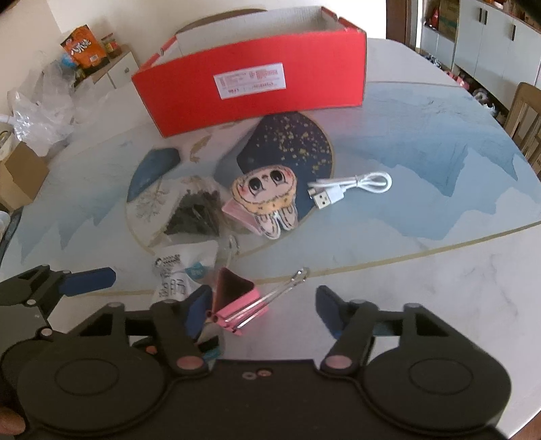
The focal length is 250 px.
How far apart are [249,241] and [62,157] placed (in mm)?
501

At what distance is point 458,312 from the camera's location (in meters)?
0.14

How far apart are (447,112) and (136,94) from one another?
1.997ft

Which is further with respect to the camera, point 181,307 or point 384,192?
point 384,192

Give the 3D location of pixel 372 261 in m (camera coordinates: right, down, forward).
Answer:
(0.082, 0.023, 0.181)

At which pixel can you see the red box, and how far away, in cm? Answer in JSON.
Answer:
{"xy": [256, 84], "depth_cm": 25.9}

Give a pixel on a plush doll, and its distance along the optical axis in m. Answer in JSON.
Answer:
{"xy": [266, 198], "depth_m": 0.191}

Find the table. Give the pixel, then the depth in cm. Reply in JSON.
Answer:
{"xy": [439, 288], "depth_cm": 15.8}

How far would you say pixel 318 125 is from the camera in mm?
277

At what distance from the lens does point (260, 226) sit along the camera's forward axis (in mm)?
200

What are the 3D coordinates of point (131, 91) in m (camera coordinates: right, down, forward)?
(-0.334, -0.348, 0.488)

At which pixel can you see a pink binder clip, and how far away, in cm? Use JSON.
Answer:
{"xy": [236, 303], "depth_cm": 13.5}

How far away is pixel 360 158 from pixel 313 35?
0.14 metres

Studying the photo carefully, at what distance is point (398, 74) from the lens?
13.03 inches

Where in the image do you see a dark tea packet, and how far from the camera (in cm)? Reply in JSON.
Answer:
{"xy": [194, 211], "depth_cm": 20.5}

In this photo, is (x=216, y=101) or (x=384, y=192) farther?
(x=216, y=101)

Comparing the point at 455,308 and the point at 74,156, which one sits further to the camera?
the point at 74,156

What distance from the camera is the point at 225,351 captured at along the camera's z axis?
165mm

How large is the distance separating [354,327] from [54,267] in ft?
1.14

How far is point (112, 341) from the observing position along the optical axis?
5.8cm

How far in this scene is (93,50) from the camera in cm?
69.3

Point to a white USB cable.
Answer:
[350, 183]

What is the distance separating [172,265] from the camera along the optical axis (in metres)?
0.19
